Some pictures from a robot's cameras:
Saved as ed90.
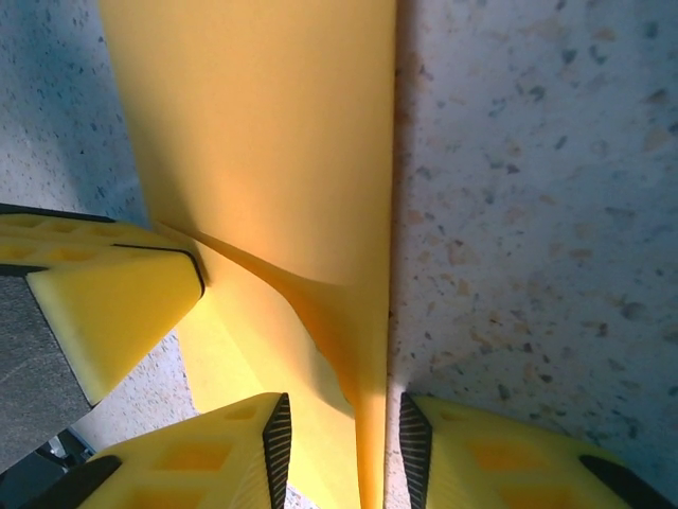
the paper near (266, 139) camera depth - 9 centimetres
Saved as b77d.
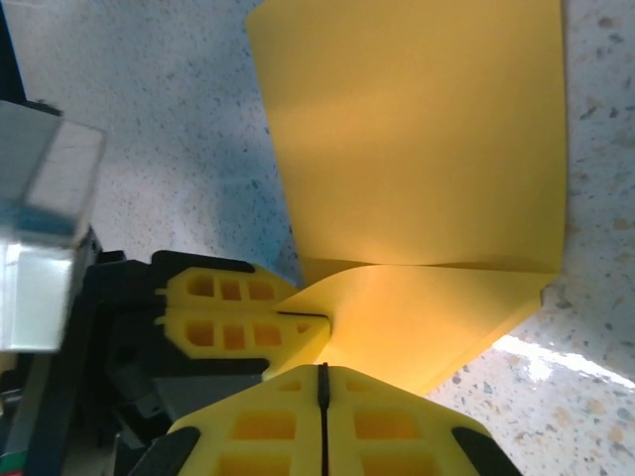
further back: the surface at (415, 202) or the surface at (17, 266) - The surface at (415, 202)
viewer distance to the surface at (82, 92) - 34 centimetres
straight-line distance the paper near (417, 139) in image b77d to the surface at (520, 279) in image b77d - 5 centimetres
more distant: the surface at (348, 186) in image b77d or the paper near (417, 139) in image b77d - The surface at (348, 186) in image b77d
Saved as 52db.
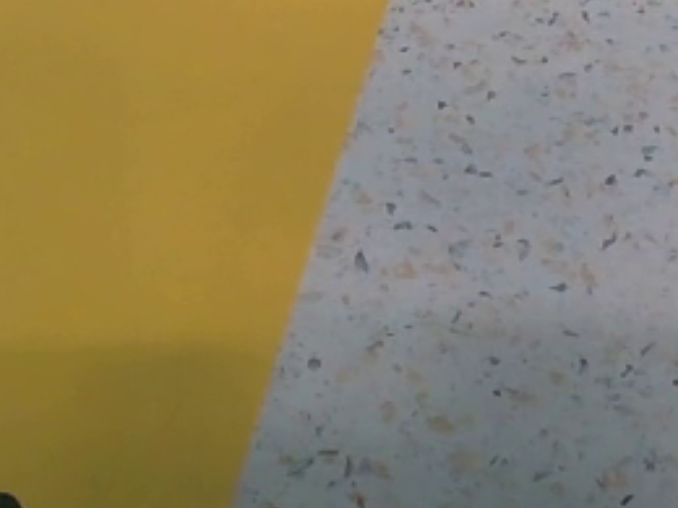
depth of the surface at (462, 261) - 18 centimetres
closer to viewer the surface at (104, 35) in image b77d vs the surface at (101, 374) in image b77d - The surface at (101, 374) in image b77d
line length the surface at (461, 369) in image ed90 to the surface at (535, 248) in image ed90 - 3 centimetres
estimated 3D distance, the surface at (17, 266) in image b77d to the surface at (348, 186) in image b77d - 10 centimetres
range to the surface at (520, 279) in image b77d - 10 centimetres
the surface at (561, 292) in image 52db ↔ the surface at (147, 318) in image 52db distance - 7 centimetres
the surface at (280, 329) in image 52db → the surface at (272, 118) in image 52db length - 5 centimetres
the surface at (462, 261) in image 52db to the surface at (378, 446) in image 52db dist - 4 centimetres
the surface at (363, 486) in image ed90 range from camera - 11 centimetres
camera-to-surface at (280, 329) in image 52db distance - 18 centimetres
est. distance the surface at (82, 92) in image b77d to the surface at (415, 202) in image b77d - 34 centimetres
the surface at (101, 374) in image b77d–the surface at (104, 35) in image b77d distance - 26 centimetres
